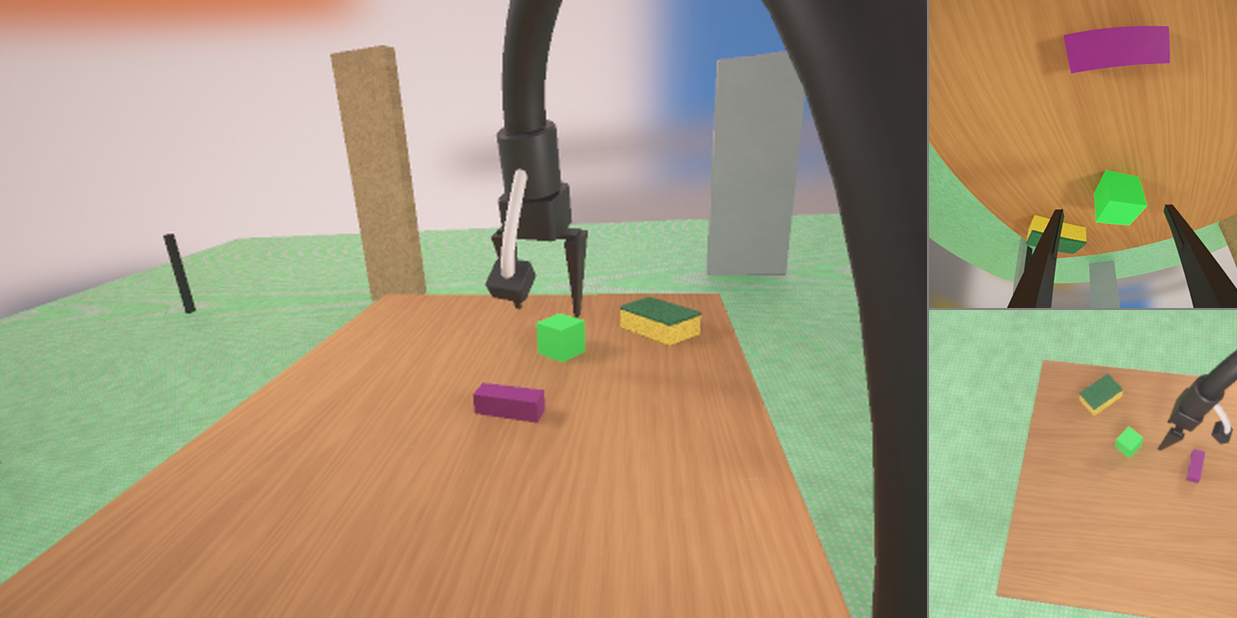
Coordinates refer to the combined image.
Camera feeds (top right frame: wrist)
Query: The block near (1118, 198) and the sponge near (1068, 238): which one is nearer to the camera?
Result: The block is in front.
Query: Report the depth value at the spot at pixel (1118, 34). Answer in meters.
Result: Approximately 0.107 m.
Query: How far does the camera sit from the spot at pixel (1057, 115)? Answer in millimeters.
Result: Roughly 180 mm from the viewpoint.
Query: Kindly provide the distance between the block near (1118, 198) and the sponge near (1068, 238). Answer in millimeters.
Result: Estimated: 154 mm.
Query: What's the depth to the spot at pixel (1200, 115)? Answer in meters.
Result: Roughly 0.172 m from the viewpoint.
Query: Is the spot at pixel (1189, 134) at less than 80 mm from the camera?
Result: no
